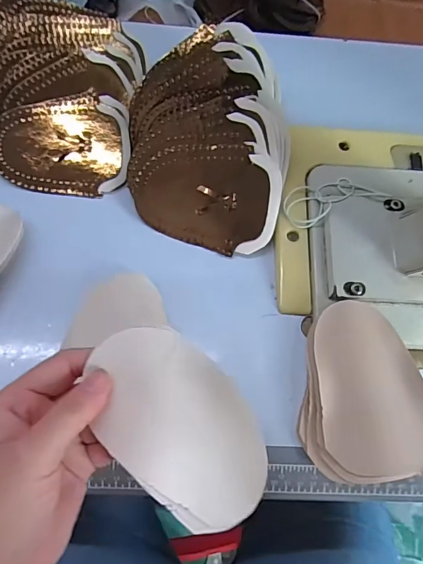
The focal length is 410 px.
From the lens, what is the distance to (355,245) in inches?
14.54

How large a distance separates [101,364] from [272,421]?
0.525 ft

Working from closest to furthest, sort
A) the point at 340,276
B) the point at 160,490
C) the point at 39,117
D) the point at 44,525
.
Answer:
the point at 44,525, the point at 160,490, the point at 340,276, the point at 39,117

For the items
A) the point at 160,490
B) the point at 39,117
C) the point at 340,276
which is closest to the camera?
the point at 160,490

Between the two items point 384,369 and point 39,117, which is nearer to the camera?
point 384,369

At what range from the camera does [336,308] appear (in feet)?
1.145

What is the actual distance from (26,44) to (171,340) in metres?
0.346

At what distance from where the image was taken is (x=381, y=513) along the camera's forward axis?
456 millimetres

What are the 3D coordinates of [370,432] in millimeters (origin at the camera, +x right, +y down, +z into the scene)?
(119, 113, 305)

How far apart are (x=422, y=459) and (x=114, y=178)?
1.168 ft

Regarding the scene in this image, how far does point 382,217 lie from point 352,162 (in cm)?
7.1

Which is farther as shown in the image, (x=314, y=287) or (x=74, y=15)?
(x=74, y=15)

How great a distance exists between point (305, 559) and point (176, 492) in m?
0.301

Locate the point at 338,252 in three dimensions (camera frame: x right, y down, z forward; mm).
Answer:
(115, -26, 368)

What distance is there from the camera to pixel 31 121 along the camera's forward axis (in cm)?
39.6

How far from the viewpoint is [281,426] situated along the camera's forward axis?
12.50 inches

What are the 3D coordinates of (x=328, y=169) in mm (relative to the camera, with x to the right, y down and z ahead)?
(115, -112, 404)

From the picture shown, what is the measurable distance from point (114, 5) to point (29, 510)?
0.731 metres

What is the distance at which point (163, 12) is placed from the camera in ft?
2.097

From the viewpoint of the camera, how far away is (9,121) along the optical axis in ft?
1.286

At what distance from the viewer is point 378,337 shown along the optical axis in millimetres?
338

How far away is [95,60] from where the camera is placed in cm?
41.5

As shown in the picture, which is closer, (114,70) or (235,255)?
(235,255)
